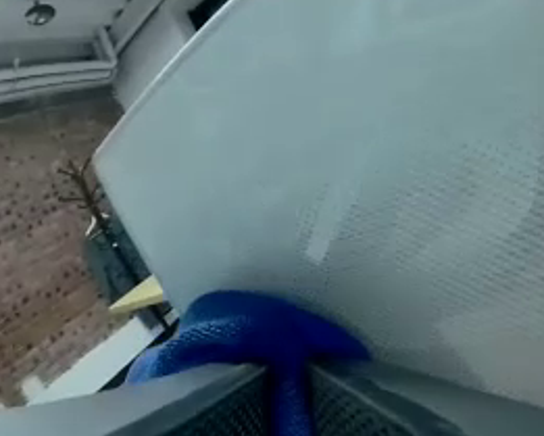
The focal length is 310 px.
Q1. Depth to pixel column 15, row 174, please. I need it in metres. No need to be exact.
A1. Somewhere near 2.23 m.

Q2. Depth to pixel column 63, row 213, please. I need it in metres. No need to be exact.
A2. Somewhere near 2.49 m.

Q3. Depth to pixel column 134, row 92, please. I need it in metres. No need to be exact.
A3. Somewhere near 3.04 m.

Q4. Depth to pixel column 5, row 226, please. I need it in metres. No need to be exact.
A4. Somewhere near 2.08 m.

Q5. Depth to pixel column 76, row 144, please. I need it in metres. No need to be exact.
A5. Somewhere near 2.73 m.

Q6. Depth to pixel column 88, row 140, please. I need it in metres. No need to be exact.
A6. Somewhere near 2.84 m.

